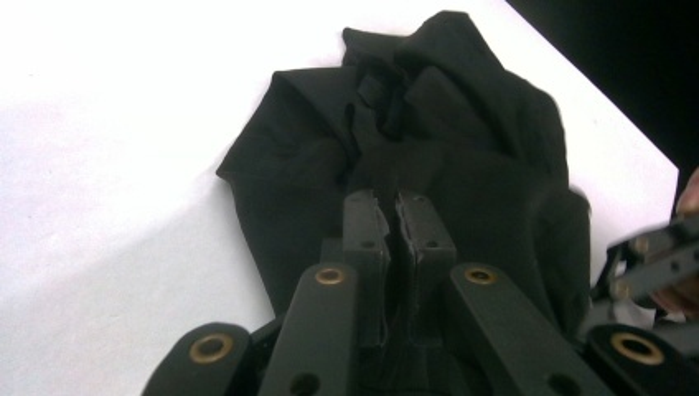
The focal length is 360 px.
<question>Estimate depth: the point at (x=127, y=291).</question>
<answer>11.8 cm</answer>
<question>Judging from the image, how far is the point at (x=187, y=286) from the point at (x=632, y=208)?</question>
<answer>36.8 cm</answer>
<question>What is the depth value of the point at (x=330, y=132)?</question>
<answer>16.7 cm</answer>
